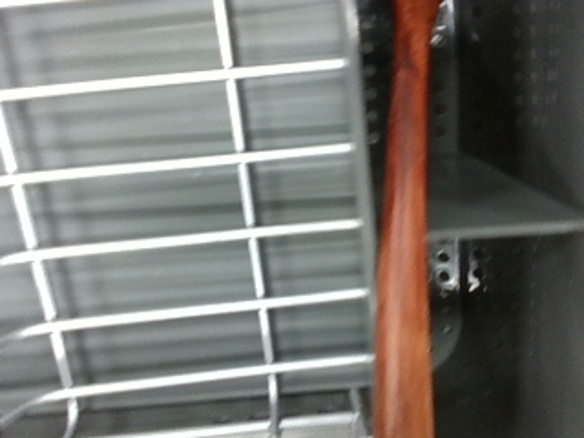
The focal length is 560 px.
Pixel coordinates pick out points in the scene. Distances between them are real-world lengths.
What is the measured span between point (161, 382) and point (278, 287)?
6.2cm

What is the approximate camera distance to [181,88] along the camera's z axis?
21.4 centimetres

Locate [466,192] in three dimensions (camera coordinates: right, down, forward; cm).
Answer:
(4.3, -0.7, 14.7)

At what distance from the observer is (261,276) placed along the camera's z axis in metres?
0.23

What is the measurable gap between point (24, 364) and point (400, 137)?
0.692ft

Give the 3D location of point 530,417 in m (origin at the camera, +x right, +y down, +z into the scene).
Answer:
(0.067, 0.059, 0.166)

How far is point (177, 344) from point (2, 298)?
0.08 metres

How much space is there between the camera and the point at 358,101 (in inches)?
4.01

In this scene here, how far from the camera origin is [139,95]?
0.21 metres

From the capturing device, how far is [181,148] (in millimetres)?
221

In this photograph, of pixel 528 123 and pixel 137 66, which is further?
pixel 137 66

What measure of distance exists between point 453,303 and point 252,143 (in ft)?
0.34

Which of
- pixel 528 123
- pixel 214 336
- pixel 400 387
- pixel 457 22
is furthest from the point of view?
pixel 214 336

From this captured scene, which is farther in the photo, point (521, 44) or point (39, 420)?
point (39, 420)

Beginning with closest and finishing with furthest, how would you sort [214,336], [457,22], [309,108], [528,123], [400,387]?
1. [400,387]
2. [528,123]
3. [457,22]
4. [309,108]
5. [214,336]

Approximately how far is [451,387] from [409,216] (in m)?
0.13

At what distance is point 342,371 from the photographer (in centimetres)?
24.7

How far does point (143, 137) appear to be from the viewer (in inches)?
8.65

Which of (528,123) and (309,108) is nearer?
(528,123)

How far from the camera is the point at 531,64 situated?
14.5cm

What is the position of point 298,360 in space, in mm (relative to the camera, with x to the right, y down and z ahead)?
(-1, 64, 249)

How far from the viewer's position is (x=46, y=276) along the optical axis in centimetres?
22.3

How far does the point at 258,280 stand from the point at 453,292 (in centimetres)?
7.9
